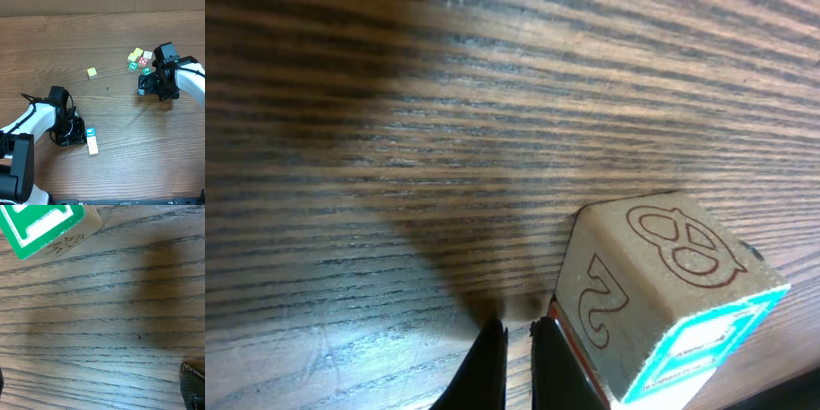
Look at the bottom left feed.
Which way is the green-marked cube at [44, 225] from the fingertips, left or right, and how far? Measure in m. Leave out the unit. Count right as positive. -0.016
